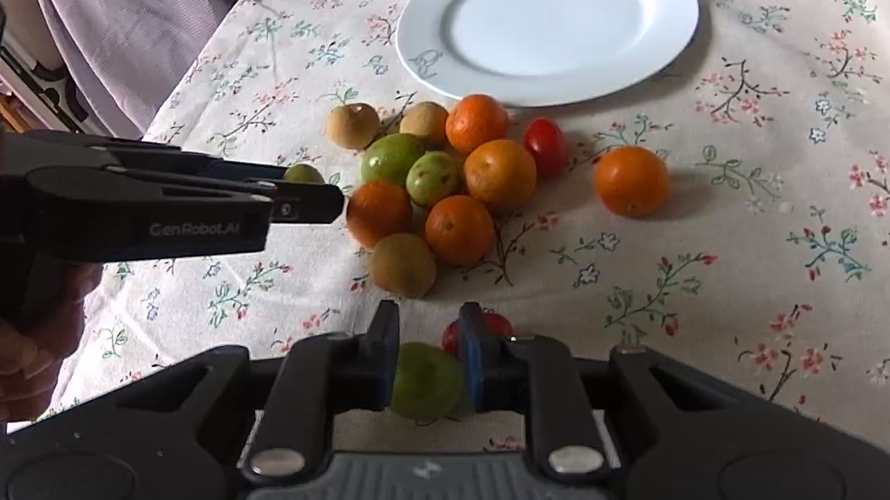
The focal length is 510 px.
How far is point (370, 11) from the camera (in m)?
0.406
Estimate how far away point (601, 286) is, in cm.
19.9
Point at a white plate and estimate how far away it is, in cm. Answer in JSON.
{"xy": [552, 20], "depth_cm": 31.6}
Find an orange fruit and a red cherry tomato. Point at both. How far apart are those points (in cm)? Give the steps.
Orange fruit: pixel (457, 225), depth: about 21.5 cm
Red cherry tomato: pixel (544, 139), depth: about 23.7 cm
Difference across the image: about 5.8 cm
Depth difference = 23.7 - 21.5 = 2.2 cm
Distance = sqrt(difference across the image^2 + depth difference^2) = sqrt(5.8^2 + 2.2^2) = 6.2 cm
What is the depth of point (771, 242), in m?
0.180
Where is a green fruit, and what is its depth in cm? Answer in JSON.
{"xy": [426, 392], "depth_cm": 16.9}
